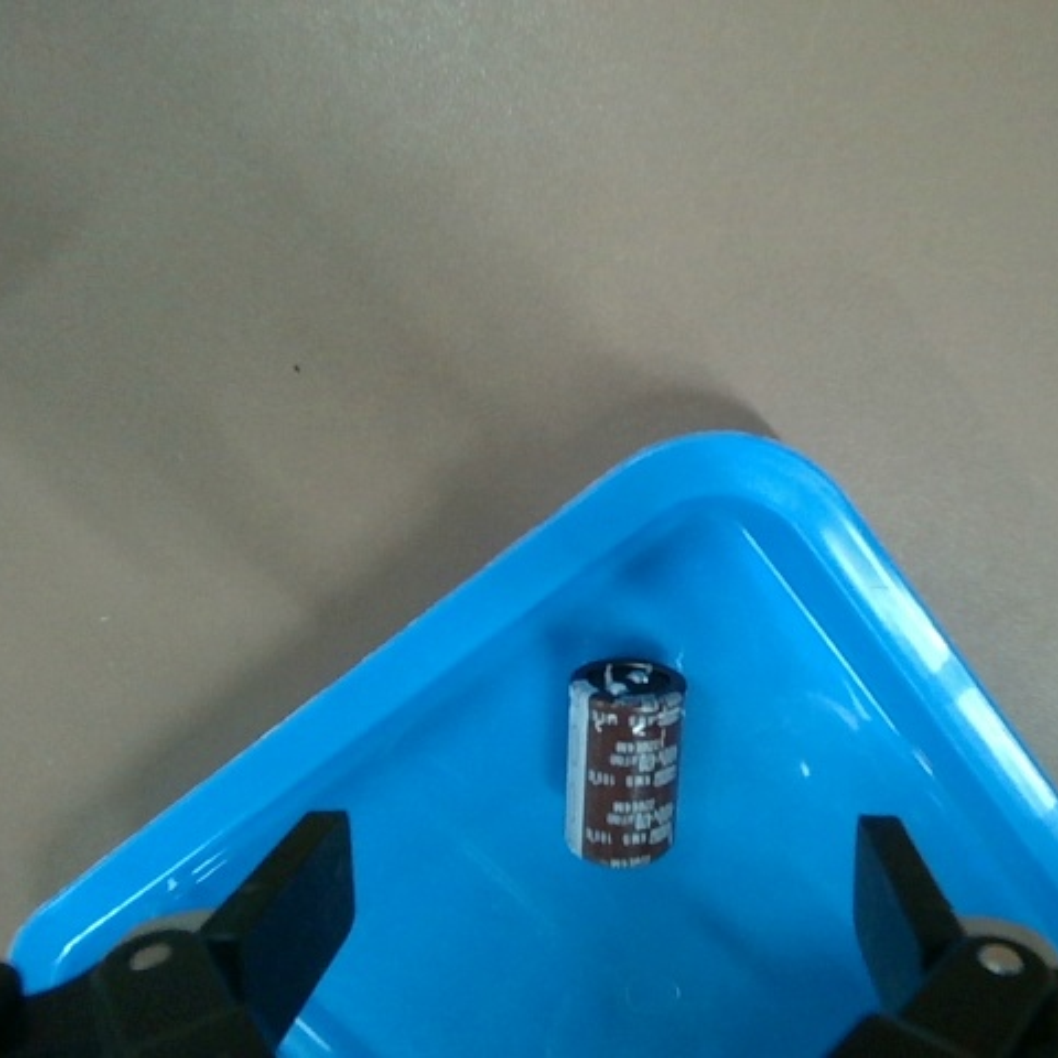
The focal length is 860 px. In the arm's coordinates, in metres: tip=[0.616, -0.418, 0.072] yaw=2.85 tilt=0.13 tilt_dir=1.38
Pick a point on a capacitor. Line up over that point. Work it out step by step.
Capacitor: at (624, 763)
Going straight down, the gripper lands at: (612, 755)
Gap right in the picture ≈ 0.004 m
Gap up in the picture ≈ -0.002 m
Picture right, in the arm's axes = (cos(yaw), sin(yaw)) = (cos(2.85), sin(2.85)) = (-0.958, 0.287)
Picture up, in the arm's axes = (-sin(yaw), cos(yaw)) = (-0.287, -0.958)
Move = gap right * picture right + gap up * picture up = 0.004 * (-0.958, 0.287) + (-0.002) * (-0.287, -0.958) = (-0.003, 0.003) m
Target = tip + move = (0.616, -0.418) + (-0.003, 0.003) = (0.613, -0.415) m
Length of the move = sqrt((-0.003)^2 + 0.003^2) = 0.004 m
Lined up to begin with (within 0.02 m)? 0.004 < 0.02, so yes
